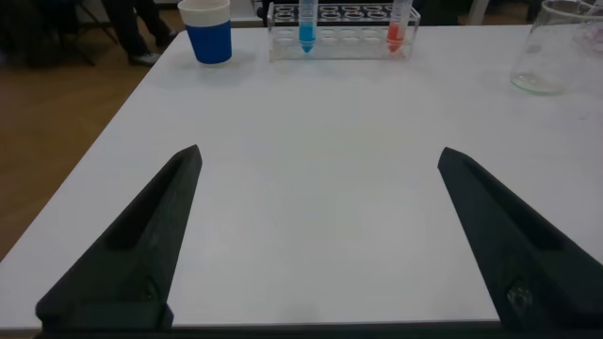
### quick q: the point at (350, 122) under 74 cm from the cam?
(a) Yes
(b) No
a

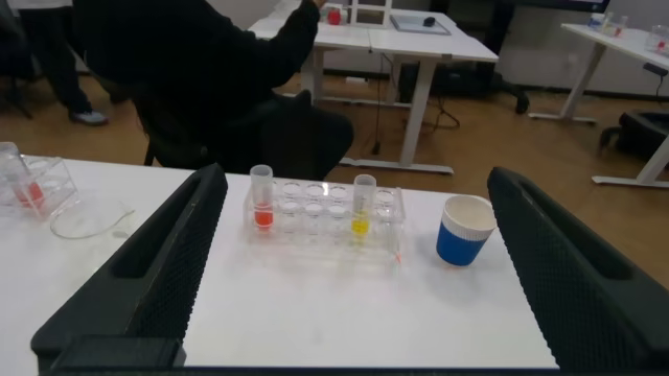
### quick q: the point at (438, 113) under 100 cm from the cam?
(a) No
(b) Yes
a

